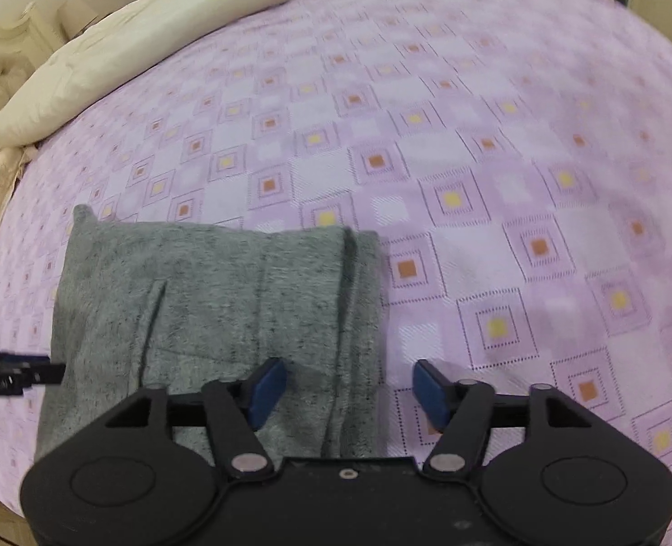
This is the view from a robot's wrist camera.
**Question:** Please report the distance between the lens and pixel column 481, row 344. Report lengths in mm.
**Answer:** Approximately 145 mm.

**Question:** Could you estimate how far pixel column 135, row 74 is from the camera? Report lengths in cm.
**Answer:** Approximately 50.5 cm.

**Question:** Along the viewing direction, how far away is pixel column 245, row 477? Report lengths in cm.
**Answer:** Approximately 5.2 cm.

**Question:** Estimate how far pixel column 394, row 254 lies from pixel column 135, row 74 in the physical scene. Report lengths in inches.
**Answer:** Approximately 26.5 in.

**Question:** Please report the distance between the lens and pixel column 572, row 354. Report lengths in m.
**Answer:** Approximately 0.129 m.

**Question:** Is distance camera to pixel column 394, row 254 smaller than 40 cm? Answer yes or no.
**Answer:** Yes.

